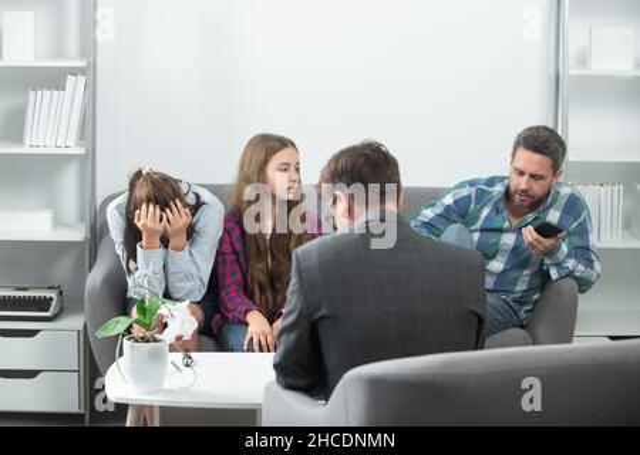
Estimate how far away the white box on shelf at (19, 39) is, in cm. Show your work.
Edges: (17, 11), (17, 61)
Real span ≈ 20.7 cm
Apparent span = 61 − 11 = 50 px
Focal length ≈ 1130 px
Distance = focal length × real span / apparent span = 1130 × 20.7 / 50 = 467.8 cm
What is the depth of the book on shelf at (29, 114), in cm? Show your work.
Edges: (32, 89), (26, 146)
Real span ≈ 23.4 cm
Apparent span = √((32 − 26)² + (146 − 89)²) = 57 px
Distance = focal length × real span / apparent span = 1130 × 23.4 / 57 = 463.9 cm
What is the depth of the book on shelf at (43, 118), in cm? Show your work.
Edges: (47, 89), (39, 146)
Real span ≈ 23.4 cm
Apparent span = √((47 − 39)² + (146 − 89)²) = 58 px
Distance = focal length × real span / apparent span = 1130 × 23.4 / 58 = 455.9 cm
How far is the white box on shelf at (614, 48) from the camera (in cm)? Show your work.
Edges: (589, 48), (635, 48)
Real span ≈ 19.4 cm
Apparent span = 635 − 589 = 46 px
Distance = focal length × real span / apparent span = 1130 × 19.4 / 46 = 476.6 cm
